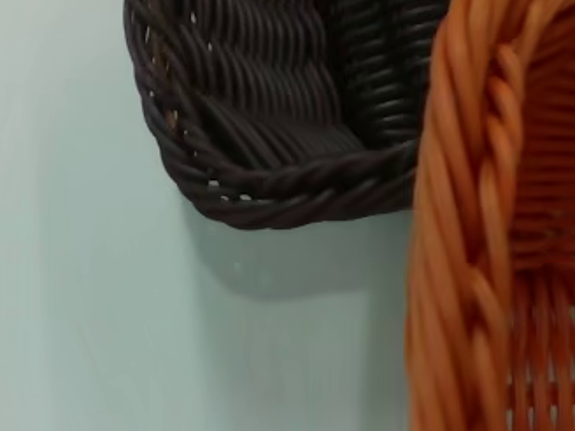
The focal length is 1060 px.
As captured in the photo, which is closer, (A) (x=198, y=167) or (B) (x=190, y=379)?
(A) (x=198, y=167)

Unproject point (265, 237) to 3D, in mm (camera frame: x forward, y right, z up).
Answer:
(377, -8, -8)

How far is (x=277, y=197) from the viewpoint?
0.872ft

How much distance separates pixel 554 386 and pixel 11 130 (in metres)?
0.25

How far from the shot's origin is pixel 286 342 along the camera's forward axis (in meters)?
0.36

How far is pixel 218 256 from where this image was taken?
383 millimetres

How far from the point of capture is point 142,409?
0.38 meters

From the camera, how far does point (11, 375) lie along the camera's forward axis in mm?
409

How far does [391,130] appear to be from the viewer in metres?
0.36

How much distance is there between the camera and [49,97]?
0.44 m

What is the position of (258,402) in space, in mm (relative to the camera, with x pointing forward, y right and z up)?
(361, -9, -63)

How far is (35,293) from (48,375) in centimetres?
3.4

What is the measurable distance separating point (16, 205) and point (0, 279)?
31 millimetres

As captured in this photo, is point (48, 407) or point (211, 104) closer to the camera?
point (211, 104)

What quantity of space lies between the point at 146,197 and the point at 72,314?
54mm

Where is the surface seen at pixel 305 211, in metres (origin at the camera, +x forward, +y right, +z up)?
(0.264, 0.004, 0.001)

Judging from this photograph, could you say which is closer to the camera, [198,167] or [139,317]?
[198,167]

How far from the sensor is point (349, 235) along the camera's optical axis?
36.4 centimetres

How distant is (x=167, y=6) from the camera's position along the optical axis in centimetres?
30.5

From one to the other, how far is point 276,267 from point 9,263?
0.12 metres

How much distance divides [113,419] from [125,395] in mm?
10
